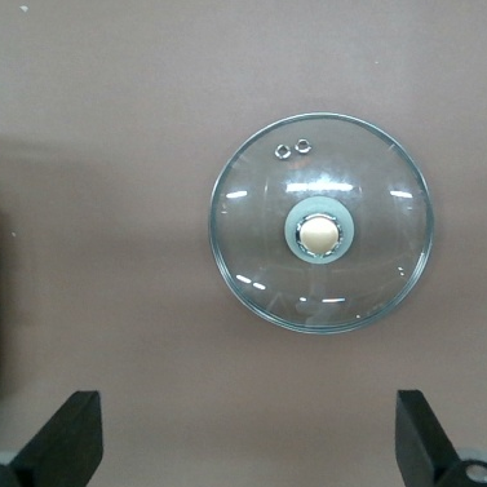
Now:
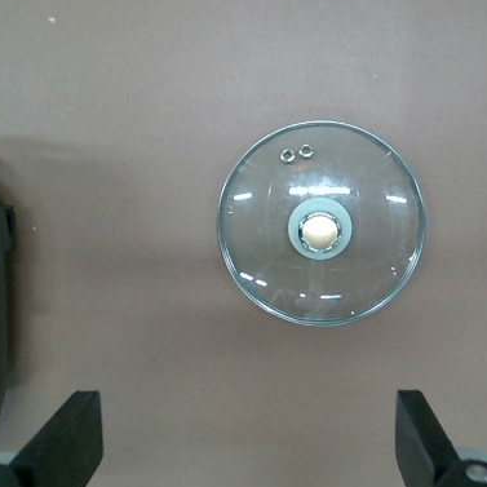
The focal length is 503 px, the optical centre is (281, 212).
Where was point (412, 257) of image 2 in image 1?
[421, 256]
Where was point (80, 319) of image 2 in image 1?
[66, 330]
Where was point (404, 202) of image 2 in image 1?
[411, 198]
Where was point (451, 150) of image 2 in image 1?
[461, 141]
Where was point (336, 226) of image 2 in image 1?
[337, 228]
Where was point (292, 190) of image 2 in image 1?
[289, 188]
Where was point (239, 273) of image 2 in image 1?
[235, 276]
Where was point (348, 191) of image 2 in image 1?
[349, 188]
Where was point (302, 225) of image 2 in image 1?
[300, 227]
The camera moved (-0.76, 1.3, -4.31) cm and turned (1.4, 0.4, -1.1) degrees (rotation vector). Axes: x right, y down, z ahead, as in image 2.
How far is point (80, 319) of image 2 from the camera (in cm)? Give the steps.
In image 1: (66, 330)
Lens distortion: small
Without the rotation = (66, 330) rotated by (-1.4, -0.4, 1.1) degrees = (58, 339)
Parallax in x = 58 - 80 = -22 px
Pixels from centre = 58 - 281 = -223 px
Depth = (focal length · move right - pixels from centre · move ahead) / parallax = (503 · (-0.76) - (-223) · (-4.31)) / (-22) = (-382.28 - 961.13) / (-22) = -1343.41 / (-22) = 61.1 cm
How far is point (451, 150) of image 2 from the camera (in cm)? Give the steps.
In image 1: (461, 141)
Lens distortion: small
Without the rotation = (461, 141) rotated by (-1.4, -0.4, 1.1) degrees = (458, 157)
Parallax in x = 458 - 451 = 7 px, too small to triangulate
Estimated depth ≈ 56.7 cm
